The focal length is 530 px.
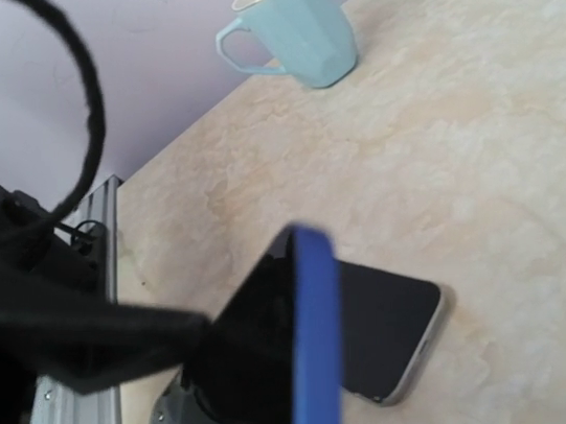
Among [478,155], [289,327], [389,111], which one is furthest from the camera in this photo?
[389,111]

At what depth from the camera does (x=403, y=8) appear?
52.2cm

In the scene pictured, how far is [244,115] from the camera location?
57.8 centimetres

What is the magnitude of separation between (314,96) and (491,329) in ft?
1.051

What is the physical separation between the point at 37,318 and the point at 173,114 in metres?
0.571

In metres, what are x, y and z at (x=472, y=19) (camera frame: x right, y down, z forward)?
(0.164, -0.167, 0.434)

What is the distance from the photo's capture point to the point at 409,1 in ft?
1.729

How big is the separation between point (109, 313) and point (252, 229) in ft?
0.899

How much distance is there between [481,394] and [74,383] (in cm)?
17.4

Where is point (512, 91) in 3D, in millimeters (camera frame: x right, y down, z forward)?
(157, -83, 346)

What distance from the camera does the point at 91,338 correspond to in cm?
15.1

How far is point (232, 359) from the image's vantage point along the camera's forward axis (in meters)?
0.118

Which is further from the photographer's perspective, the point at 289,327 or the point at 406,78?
the point at 406,78

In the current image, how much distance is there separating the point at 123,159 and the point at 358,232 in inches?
17.89

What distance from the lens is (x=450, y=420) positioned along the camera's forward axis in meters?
0.228

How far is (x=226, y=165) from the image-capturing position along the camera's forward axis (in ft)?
1.723

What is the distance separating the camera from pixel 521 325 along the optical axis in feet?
0.778

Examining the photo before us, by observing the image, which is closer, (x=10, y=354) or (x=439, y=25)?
(x=10, y=354)

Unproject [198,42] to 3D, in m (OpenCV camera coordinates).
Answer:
(-0.106, -0.214, 0.649)

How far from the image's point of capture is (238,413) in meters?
0.105

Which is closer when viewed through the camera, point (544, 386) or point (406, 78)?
point (544, 386)

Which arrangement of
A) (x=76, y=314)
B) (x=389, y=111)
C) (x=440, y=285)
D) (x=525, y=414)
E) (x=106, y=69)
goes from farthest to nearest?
(x=106, y=69) → (x=389, y=111) → (x=440, y=285) → (x=525, y=414) → (x=76, y=314)

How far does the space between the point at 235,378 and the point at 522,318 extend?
179mm
